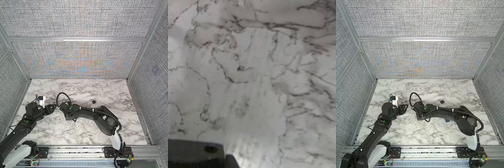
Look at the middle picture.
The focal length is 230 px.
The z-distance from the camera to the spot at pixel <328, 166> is 14 cm.
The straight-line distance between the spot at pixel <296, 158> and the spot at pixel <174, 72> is 7 cm.
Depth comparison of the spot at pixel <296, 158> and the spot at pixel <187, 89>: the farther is the spot at pixel <296, 158>.
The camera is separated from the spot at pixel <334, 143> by 14 cm.
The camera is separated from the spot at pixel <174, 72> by 11 cm.
